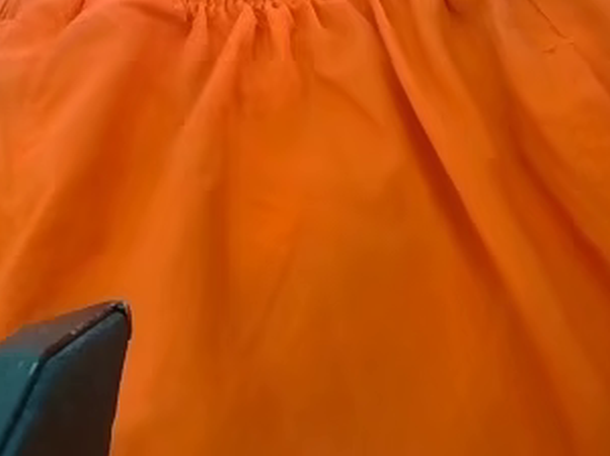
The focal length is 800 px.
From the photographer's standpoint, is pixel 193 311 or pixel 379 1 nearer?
pixel 193 311

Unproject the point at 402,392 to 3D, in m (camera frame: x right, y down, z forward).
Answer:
(0.018, 0.030, 0.144)

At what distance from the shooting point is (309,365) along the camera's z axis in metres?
0.150

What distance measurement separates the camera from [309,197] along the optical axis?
0.557 feet

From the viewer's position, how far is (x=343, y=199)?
0.550 feet

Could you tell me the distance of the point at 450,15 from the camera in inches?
7.77

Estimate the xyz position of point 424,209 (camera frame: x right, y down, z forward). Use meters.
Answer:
(0.024, -0.004, 0.164)

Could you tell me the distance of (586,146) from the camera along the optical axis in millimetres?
154

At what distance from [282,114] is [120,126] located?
37 millimetres

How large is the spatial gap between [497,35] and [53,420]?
140mm

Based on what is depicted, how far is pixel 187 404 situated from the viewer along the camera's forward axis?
14.6 centimetres

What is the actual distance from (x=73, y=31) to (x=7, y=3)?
45 mm

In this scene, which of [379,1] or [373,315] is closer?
[373,315]

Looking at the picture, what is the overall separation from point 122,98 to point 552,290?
10.7 cm

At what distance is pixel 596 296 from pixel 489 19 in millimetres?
77

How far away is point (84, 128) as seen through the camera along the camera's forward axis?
0.592ft

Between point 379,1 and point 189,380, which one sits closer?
point 189,380

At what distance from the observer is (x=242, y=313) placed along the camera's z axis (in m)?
0.158

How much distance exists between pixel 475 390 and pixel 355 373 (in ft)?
0.072

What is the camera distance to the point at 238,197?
0.172 m

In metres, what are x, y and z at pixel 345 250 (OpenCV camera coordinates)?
(0.008, 0.005, 0.160)
